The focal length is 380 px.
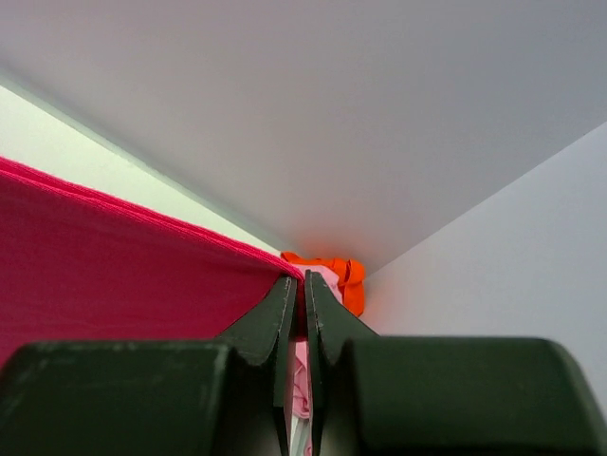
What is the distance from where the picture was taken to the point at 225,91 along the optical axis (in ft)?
2.03

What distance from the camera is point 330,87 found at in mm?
571

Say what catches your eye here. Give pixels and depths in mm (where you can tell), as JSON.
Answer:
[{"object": "orange t-shirt", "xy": [349, 286], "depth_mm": 775}, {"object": "cloth", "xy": [114, 275]}]

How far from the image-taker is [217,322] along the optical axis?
0.551 feet

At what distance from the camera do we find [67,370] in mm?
33

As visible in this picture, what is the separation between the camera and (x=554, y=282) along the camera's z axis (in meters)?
0.46

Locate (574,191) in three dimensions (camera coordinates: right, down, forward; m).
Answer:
(0.375, -0.048, 0.506)

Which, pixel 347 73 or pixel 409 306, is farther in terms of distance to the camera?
pixel 409 306

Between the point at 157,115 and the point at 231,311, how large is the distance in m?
0.62

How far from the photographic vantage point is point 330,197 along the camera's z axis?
72.5 cm

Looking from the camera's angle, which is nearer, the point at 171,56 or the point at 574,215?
the point at 574,215

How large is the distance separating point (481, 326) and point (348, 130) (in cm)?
35.8

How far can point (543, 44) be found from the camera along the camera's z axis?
1.553ft

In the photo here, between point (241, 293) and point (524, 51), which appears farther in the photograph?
point (524, 51)

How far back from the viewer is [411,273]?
2.393 feet

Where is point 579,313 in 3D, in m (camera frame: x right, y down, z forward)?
(0.314, 0.097, 0.414)

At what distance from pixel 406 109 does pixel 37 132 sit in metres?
0.65

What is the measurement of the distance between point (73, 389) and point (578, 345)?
499 mm
